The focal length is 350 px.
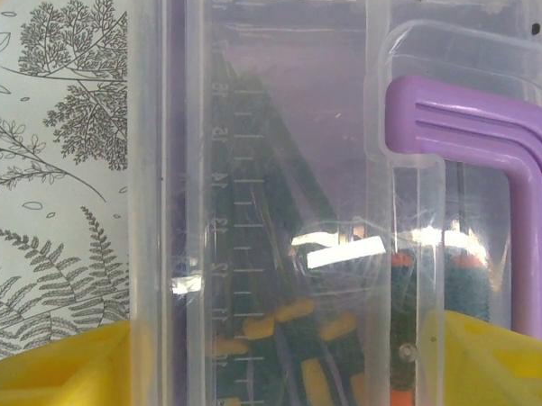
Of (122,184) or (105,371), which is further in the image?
(122,184)

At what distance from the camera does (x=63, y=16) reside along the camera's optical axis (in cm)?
18.3

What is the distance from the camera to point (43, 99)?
0.180 metres

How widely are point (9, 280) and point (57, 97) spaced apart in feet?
0.313

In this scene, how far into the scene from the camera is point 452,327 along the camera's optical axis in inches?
3.19

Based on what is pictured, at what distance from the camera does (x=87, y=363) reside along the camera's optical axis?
0.234 ft

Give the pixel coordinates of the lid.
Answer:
[286,124]

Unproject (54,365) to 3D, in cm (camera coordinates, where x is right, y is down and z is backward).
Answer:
(-4.4, 3.3, -7.2)

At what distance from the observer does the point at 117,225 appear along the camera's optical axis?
190mm

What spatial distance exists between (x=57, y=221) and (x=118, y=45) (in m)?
0.099

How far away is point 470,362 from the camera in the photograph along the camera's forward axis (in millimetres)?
73

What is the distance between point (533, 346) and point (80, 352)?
9.4cm

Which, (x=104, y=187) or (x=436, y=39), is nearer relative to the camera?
(x=436, y=39)

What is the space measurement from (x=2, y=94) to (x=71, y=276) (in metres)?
0.097

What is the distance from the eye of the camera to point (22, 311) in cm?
17.8

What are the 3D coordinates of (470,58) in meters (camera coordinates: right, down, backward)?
(0.078, -0.056, -0.134)

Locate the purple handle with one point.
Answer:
[520, 169]

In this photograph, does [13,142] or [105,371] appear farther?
[13,142]

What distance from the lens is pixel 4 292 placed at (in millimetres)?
176
